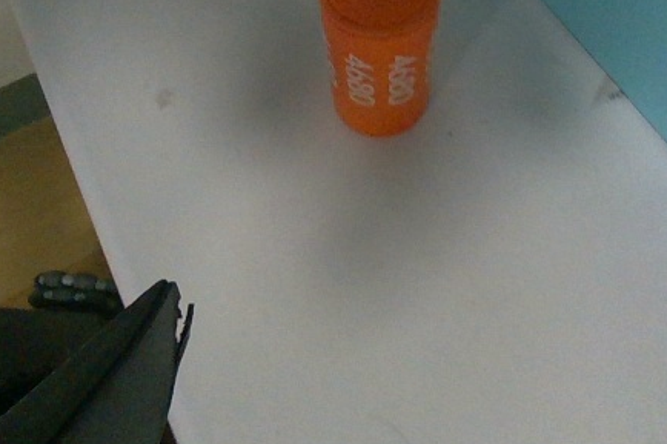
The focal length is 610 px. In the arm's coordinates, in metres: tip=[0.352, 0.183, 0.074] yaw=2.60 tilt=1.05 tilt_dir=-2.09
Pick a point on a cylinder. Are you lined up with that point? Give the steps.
Cylinder: pixel (381, 37)
Where the gripper would land if lowered vertically: (379, 406)
Offset right in the image ≈ 0.000 m
Offset up in the image ≈ 0.111 m
Image right, in the arm's axes = (cos(yaw), sin(yaw)) = (cos(2.60), sin(2.60)) = (-0.857, 0.516)
Image up, in the arm's axes = (-sin(yaw), cos(yaw)) = (-0.516, -0.857)
Move = offset right * image right + offset up * image up = 0.000 * (-0.857, 0.516) + 0.111 * (-0.516, -0.857) = (-0.057, -0.095) m
Goal = tip + move = (0.352, 0.183) + (-0.057, -0.095) = (0.295, 0.088) m
Length of the move = sqrt((-0.057)^2 + (-0.095)^2) = 0.111 m
Lined up (within 0.02 m)? 0.111 >= 0.02, so no
